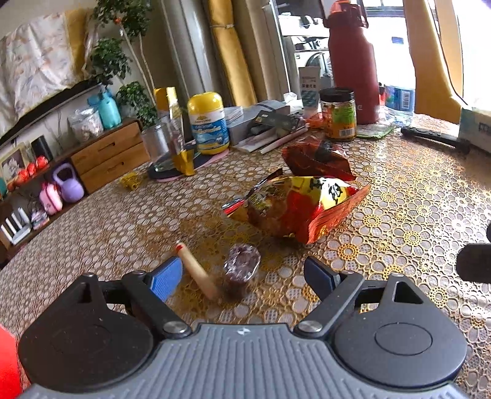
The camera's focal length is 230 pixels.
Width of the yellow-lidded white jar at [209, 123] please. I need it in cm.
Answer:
The yellow-lidded white jar at [209, 123] measures 5.9 cm across.
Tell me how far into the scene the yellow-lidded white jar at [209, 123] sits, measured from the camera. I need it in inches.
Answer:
Measured from the camera, the yellow-lidded white jar at [209, 123] is 14.2 in away.
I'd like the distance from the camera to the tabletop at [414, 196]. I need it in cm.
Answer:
The tabletop at [414, 196] has a depth from the camera of 20.7 cm.
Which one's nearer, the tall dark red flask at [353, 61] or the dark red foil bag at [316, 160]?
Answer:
Between the tall dark red flask at [353, 61] and the dark red foil bag at [316, 160], the one that comes first in depth is the dark red foil bag.
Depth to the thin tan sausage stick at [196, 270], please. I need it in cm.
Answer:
Along the camera's viewing axis, the thin tan sausage stick at [196, 270] is 18.4 cm out.
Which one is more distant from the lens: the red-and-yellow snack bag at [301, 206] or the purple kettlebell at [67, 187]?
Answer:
For the red-and-yellow snack bag at [301, 206] versus the purple kettlebell at [67, 187], the deeper object is the purple kettlebell.
